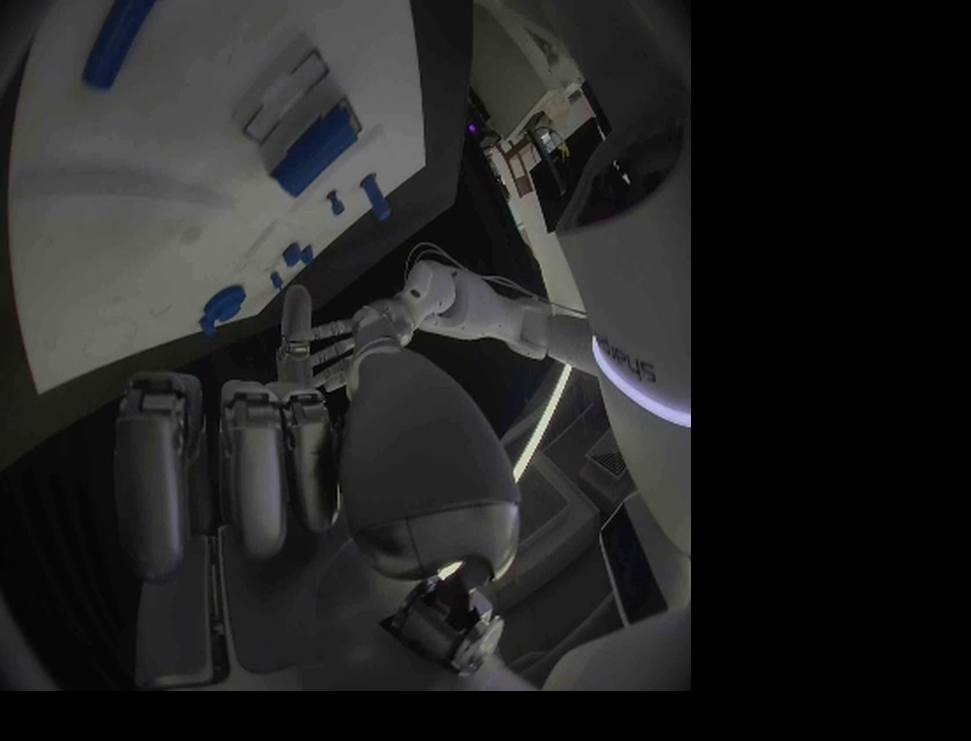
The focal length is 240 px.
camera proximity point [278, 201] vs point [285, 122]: Point [285, 122].
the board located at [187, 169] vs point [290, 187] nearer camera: The board located at [187, 169].
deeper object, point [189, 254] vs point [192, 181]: Point [189, 254].
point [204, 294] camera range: 253 mm.
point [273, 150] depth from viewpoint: 131 mm.
